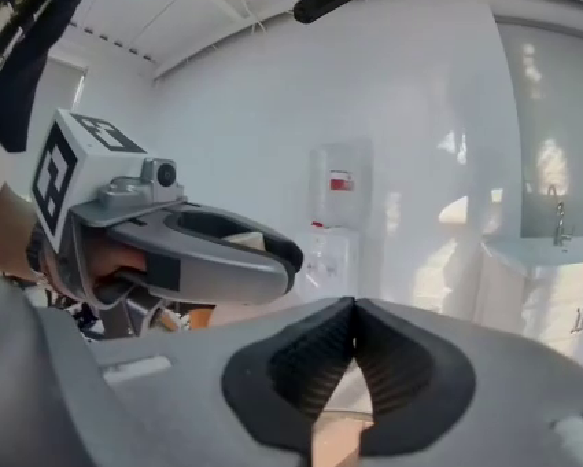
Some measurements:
does the spot at x=283, y=151 exceed 2 m in distance from the camera
Options: No | Yes
No
Guess how far the spot at x=292, y=135 is from the lens.
Options: 1.501 m | 3.163 m
1.501 m
Say the depth of the spot at x=425, y=103.
Options: 10.082 m | 0.960 m | 4.603 m | 2.102 m
0.960 m
Does the spot at x=483, y=191 appear deeper in the image than the spot at x=317, y=67?
Options: No | Yes
No
